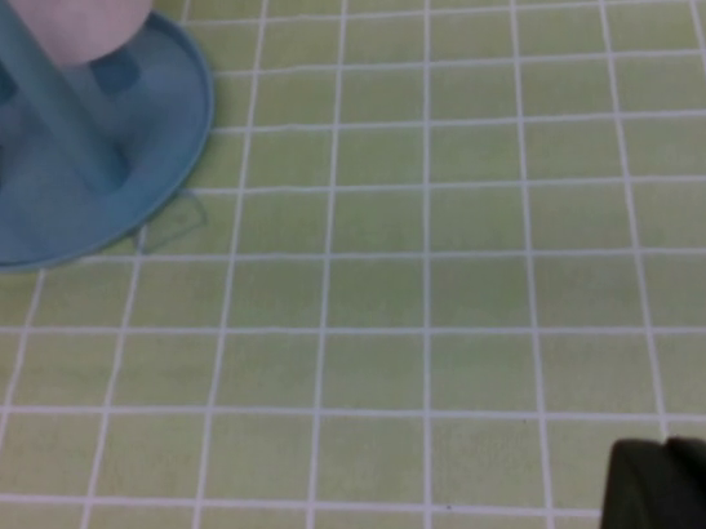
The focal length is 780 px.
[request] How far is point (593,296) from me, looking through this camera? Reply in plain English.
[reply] In this image, the depth of point (593,296) is roughly 14.4 inches.
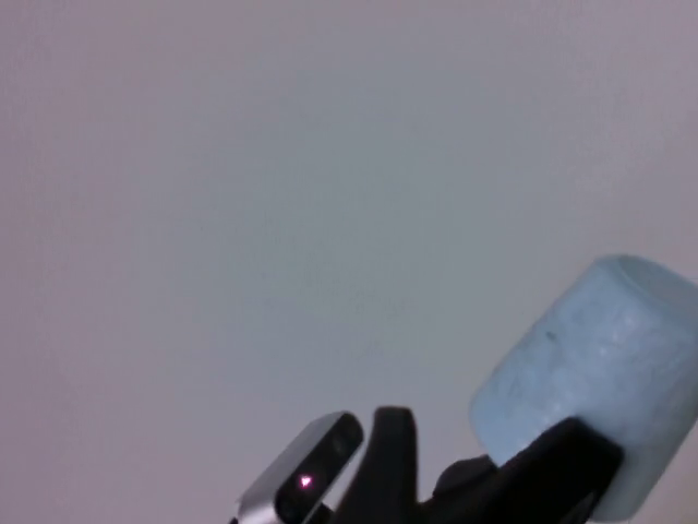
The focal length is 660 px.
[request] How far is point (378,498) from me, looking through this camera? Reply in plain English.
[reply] In this image, the depth of point (378,498) is roughly 3.3 inches.
